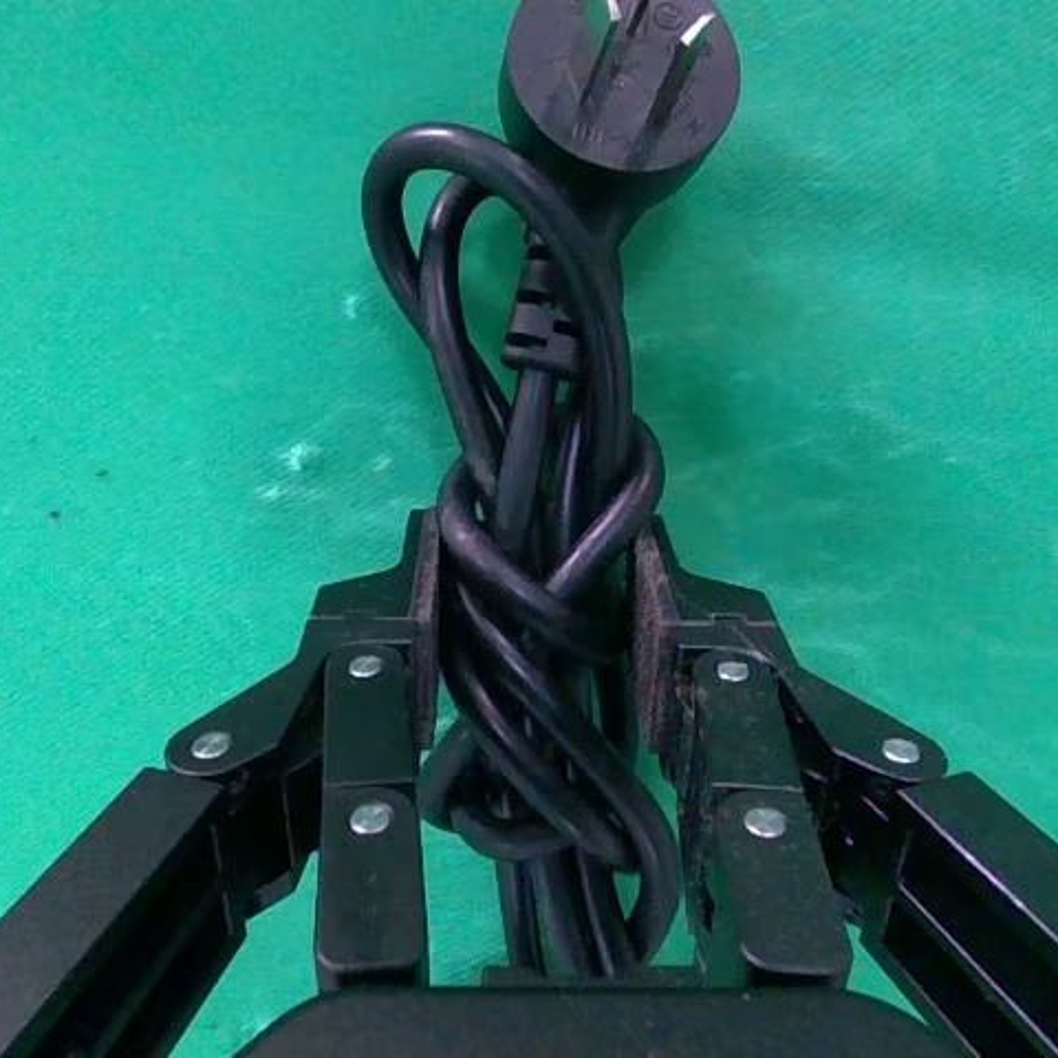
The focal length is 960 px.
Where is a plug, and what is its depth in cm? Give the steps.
Pixel: (622, 67)
Edge pixels: (503, 122), (728, 122)
Size in pixels = 728 - 503 = 225 px
Physical size ≈ 3.2 cm
Distance = focal length × physical size / size in pixels = 960 × 3.2 / 225 = 13.7 cm
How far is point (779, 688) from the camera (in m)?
0.13
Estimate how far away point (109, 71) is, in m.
0.18
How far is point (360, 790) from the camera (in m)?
0.10
